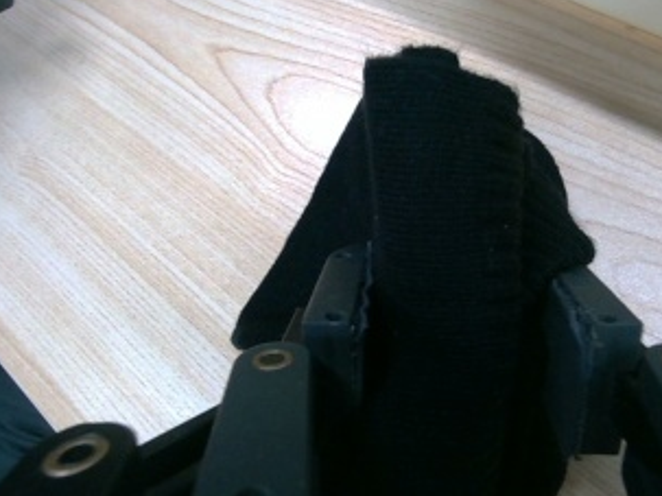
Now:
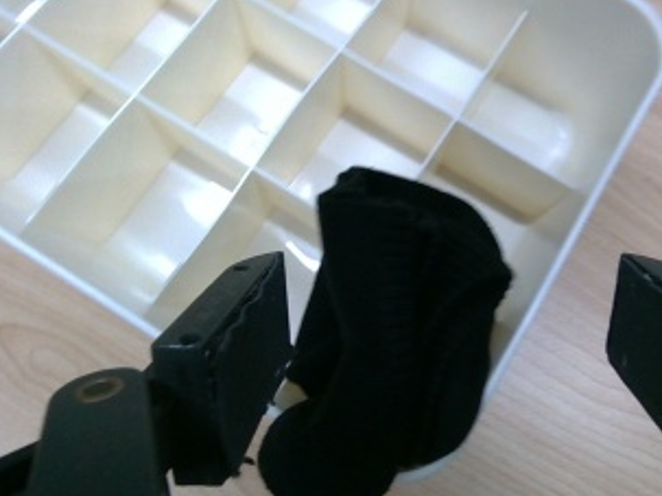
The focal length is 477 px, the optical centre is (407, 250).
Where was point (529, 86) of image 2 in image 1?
out of view
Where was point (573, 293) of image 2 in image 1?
out of view
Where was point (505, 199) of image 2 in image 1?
out of view
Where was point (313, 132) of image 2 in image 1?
out of view
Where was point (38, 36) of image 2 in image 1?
out of view
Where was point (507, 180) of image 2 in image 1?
out of view
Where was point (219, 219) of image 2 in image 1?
out of view
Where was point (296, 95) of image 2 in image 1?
out of view
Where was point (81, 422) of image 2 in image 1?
on the gripper
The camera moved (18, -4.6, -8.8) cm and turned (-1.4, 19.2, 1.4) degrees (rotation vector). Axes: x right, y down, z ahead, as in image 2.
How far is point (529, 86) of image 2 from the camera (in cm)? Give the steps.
Same point in image 1: out of view, so can't triangulate
Estimated depth ~ 24.4 cm
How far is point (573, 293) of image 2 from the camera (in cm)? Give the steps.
Same point in image 1: out of view, so can't triangulate
Estimated depth ~ 23.4 cm
